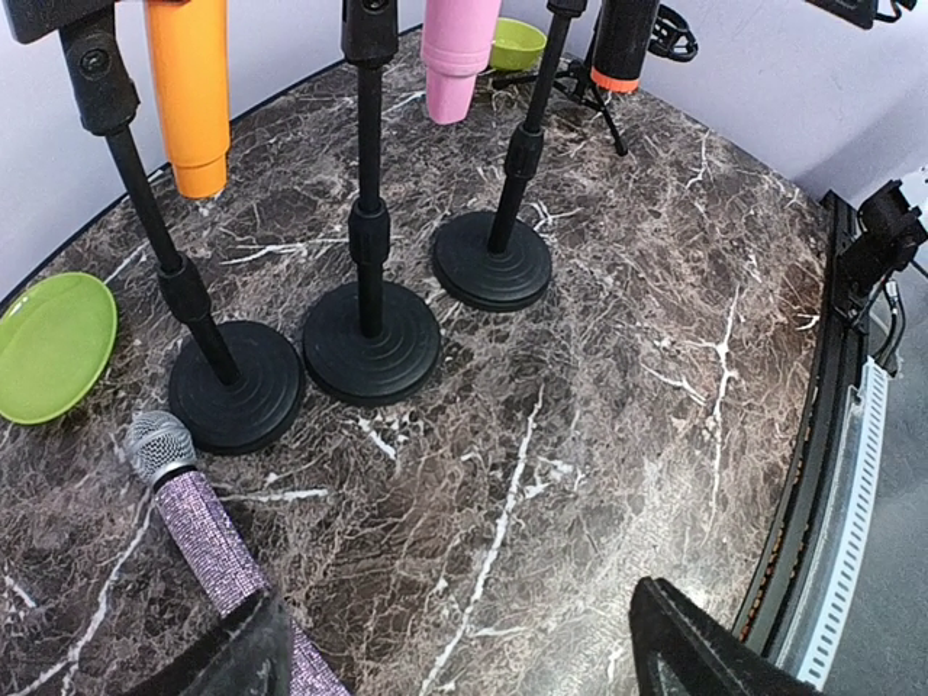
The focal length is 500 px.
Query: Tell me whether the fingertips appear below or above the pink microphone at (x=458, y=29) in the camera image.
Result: Below.
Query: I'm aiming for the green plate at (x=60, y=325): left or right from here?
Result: Left.
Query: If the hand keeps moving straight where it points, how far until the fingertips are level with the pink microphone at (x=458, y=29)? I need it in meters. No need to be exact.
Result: 0.16 m.
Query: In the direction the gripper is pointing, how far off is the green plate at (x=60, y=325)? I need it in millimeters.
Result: 266 mm.
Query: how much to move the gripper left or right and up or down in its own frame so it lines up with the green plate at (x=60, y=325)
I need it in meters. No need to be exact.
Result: 0.36 m to the left and 0.04 m down.
